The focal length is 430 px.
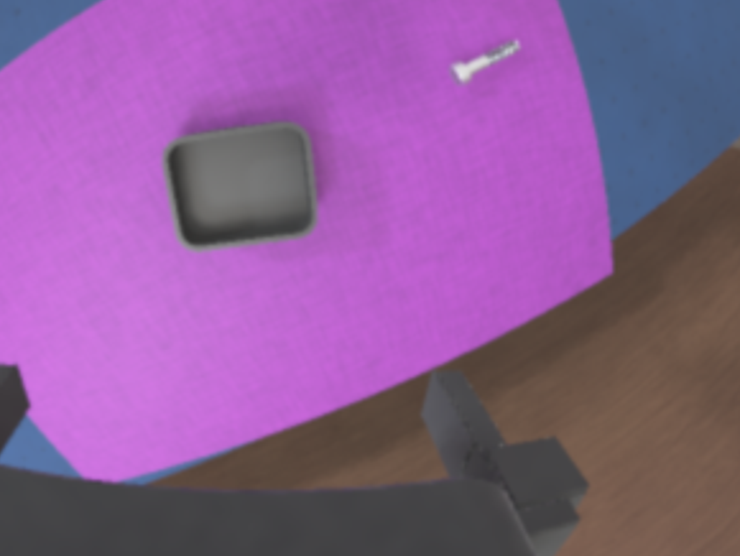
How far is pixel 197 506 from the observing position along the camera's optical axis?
35 millimetres

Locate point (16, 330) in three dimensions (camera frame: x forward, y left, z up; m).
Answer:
(0.298, 0.316, -0.050)

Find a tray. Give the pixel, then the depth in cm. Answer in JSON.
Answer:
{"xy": [241, 184], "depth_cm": 30.5}

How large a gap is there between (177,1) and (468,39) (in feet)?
0.733

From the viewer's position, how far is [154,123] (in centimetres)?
27.3

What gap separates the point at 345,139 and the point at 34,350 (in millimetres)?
337

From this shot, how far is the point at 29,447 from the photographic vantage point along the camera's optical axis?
1.139ft

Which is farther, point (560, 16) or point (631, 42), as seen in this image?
point (631, 42)

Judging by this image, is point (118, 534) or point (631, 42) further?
point (631, 42)

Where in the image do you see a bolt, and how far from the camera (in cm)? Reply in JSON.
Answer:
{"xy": [488, 57], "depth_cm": 30.6}

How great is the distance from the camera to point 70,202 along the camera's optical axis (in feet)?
0.902

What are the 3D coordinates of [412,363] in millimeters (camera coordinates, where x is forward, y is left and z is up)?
(411, -42, -81)

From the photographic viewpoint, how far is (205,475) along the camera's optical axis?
788 millimetres

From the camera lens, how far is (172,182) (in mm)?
268

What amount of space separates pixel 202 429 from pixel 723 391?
68.9 centimetres

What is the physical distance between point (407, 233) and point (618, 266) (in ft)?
2.139

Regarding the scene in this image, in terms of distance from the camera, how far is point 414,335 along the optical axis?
1.307 ft

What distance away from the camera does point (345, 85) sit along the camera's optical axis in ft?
0.986
